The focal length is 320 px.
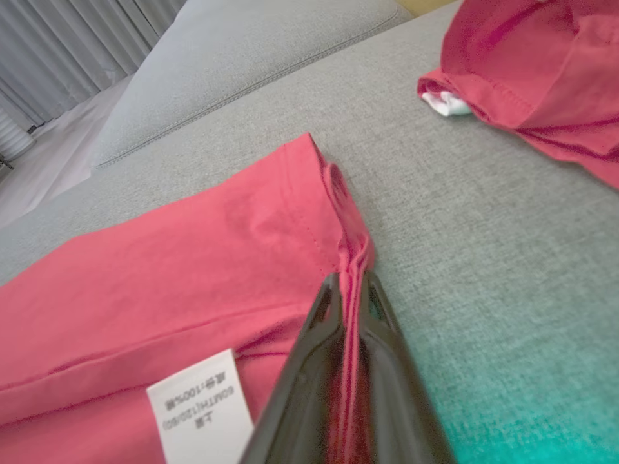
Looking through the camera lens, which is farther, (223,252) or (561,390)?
(223,252)

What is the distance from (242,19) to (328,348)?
0.708m

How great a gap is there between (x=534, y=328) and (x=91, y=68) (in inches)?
158.74

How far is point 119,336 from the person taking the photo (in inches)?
4.55

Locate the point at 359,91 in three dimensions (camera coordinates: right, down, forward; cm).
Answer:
(3.0, -8.3, 19.2)

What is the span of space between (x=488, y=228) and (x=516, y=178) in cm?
2.4

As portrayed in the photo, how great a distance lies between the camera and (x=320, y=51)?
45.0cm

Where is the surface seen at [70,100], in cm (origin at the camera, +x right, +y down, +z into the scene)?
(-225.3, -123.8, 331.7)

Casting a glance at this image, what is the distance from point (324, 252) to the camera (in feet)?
0.344

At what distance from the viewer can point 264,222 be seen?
0.123 metres

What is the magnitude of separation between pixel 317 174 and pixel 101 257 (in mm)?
106

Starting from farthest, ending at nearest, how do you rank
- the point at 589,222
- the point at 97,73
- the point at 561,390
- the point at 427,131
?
1. the point at 97,73
2. the point at 427,131
3. the point at 589,222
4. the point at 561,390

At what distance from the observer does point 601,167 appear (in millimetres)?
90

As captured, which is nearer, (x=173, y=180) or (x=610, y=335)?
(x=610, y=335)

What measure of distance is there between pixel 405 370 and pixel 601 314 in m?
0.054

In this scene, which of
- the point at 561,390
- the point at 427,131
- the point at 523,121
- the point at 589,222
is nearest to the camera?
the point at 561,390

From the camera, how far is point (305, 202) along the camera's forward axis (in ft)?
0.380

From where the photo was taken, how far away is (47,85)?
10.516 feet

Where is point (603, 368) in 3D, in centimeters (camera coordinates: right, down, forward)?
(6.8, 3.1, 6.3)

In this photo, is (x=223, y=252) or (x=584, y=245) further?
(x=223, y=252)

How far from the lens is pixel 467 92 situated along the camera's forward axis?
0.129 metres

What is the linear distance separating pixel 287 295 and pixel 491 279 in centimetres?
6.2

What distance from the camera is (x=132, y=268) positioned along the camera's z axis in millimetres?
138
